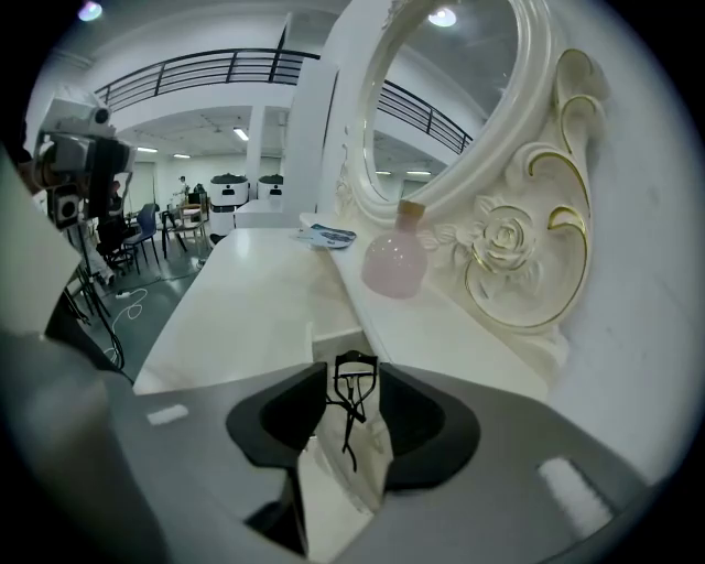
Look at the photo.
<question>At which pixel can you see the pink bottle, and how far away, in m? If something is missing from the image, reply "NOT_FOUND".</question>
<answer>[394, 264], 0.179 meters</answer>
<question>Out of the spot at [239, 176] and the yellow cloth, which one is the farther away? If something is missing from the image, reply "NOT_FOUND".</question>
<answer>NOT_FOUND</answer>
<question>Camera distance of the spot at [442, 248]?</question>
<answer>0.212 meters.</answer>
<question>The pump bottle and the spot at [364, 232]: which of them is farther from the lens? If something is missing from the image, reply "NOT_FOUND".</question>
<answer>NOT_FOUND</answer>
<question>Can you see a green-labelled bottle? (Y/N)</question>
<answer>N.</answer>
